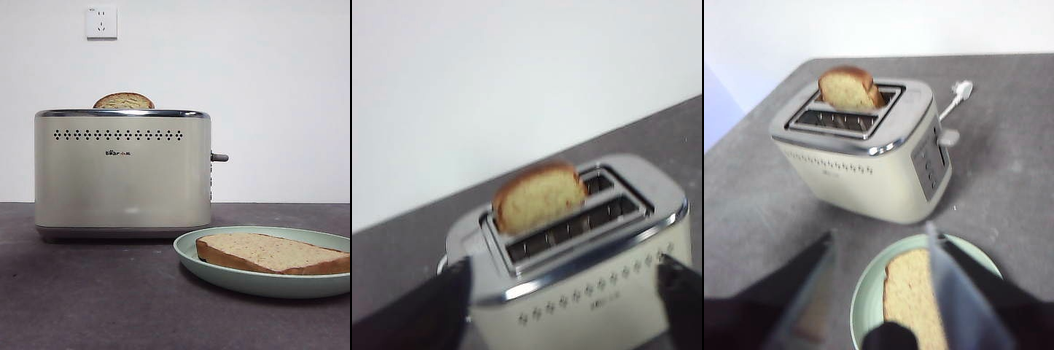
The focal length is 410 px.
Question: Compute the depth of the point at (x=529, y=343) in camera coordinates.
Answer: 395 millimeters.

Question: please estimate depth for the toaster seen at (x=585, y=330)
Answer: 408 millimeters.

Question: closest to cam between the point at (x=402, y=292) and the point at (x=368, y=235)?
Answer: The point at (x=402, y=292).

Question: Give an estimate of the distance between the point at (x=398, y=100) and the toaster seen at (x=585, y=330).
Answer: 544 millimeters.

Question: distance from camera to the point at (x=525, y=303)?
Answer: 368 millimeters.

